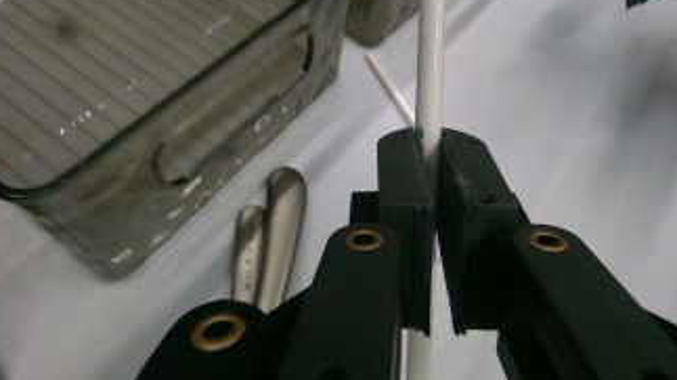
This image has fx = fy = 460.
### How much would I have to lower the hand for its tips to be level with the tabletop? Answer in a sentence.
The drop is 10.0cm.

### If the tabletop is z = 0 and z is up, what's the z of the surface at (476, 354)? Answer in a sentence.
Its height is 0.0cm.

